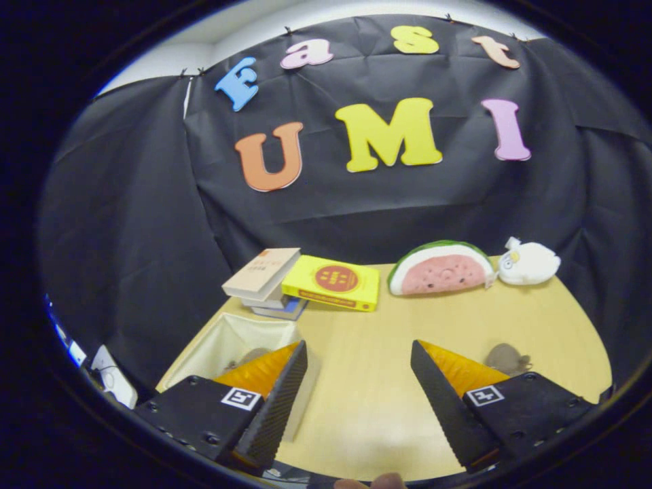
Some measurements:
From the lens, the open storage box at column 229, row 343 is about 41 cm away.
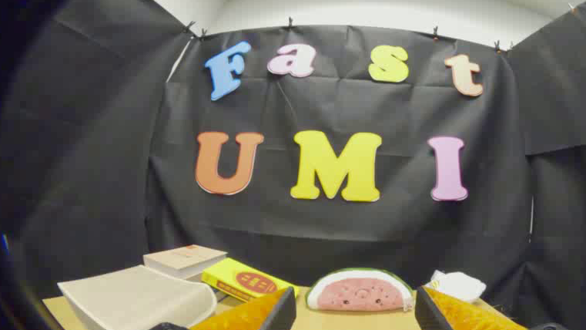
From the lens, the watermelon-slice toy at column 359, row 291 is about 56 cm away.
